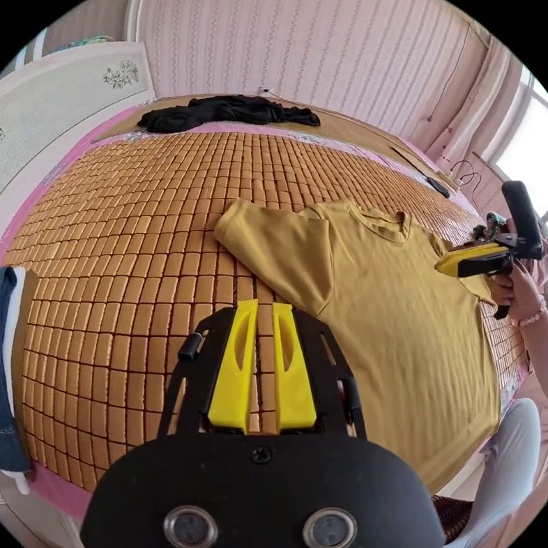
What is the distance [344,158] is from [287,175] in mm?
360

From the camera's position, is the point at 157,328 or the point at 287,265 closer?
the point at 157,328

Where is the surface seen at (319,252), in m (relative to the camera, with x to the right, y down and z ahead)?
(0.076, -0.037, 0.326)

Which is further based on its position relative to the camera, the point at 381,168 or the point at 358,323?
the point at 381,168

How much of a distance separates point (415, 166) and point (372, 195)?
34.57 inches

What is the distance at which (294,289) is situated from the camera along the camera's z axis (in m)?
0.29

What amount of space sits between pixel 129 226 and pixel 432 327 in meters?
0.63

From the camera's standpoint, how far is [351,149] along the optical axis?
0.77 meters

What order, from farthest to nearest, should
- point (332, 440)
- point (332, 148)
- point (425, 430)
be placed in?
1. point (332, 148)
2. point (425, 430)
3. point (332, 440)

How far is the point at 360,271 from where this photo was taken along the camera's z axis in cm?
34.3

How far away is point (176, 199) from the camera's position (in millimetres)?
371

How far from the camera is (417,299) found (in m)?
0.34

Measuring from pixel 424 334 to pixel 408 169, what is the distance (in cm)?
103.6

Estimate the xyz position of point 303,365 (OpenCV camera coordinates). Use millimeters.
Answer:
(13, 38, 77)

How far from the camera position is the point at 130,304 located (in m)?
0.23

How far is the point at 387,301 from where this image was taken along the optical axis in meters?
0.32

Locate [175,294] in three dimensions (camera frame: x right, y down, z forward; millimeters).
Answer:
(-139, 26, 256)

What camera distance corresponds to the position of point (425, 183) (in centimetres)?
84.8

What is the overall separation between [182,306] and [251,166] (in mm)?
414

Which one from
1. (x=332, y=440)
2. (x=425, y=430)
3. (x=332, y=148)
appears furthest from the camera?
(x=332, y=148)

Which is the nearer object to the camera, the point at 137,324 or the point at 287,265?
the point at 137,324

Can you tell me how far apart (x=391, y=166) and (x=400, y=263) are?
2.376ft

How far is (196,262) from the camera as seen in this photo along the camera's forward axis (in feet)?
0.96
